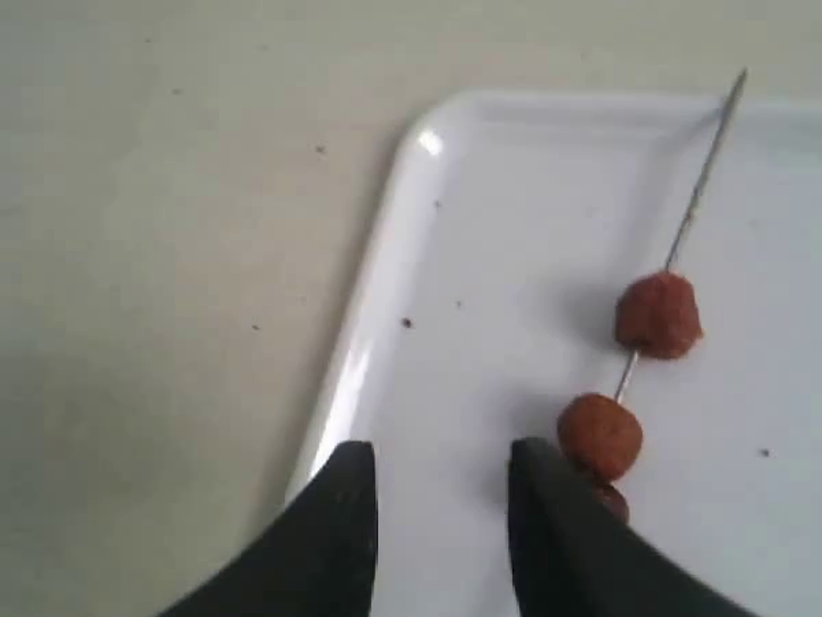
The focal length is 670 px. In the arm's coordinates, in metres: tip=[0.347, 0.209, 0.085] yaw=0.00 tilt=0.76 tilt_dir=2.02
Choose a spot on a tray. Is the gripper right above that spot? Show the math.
Tray: at (530, 203)
Going straight down, the gripper lands at: (559, 507)
Error right in the image ≈ -0.006 m
Error up in the image ≈ 0.107 m
Image right, in the arm's axes = (cos(yaw), sin(yaw)) = (cos(0.00), sin(0.00)) = (1.000, 0.000)
Image up, in the arm's axes = (-sin(yaw), cos(yaw)) = (0.000, 1.000)
Move = error right × image right + error up × image up = -0.006 × (1.000, 0.000) + 0.107 × (0.000, 1.000) = (-0.006, 0.107) m
Goal = tip + move = (0.347, 0.209) + (-0.006, 0.107) = (0.341, 0.316) m
Distance to move = √((-0.006)² + 0.107²) = 0.107 m
Lined up (within 0.02 m)? 0.107 ≥ 0.02, so no
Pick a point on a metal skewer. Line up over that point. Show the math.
Metal skewer: at (732, 102)
Going straight down, the gripper lands at: (559, 507)
Error right in the image ≈ 0.065 m
Error up in the image ≈ 0.133 m
Image right, in the arm's axes = (cos(yaw), sin(yaw)) = (cos(0.00), sin(0.00)) = (1.000, 0.000)
Image up, in the arm's axes = (-sin(yaw), cos(yaw)) = (0.000, 1.000)
Move = error right × image right + error up × image up = 0.065 × (1.000, 0.000) + 0.133 × (0.000, 1.000) = (0.065, 0.133) m
Goal = tip + move = (0.347, 0.209) + (0.065, 0.133) = (0.412, 0.342) m
Distance to move = √(0.065² + 0.133²) = 0.148 m
Lined up already (within 0.02 m)? 0.148 ≥ 0.02, so no
